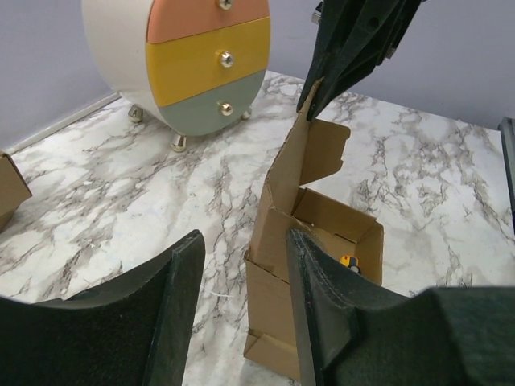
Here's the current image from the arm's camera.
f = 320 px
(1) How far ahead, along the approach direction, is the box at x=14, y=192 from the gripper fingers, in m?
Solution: Roughly 0.149 m
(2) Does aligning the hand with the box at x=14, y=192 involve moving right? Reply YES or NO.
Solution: NO
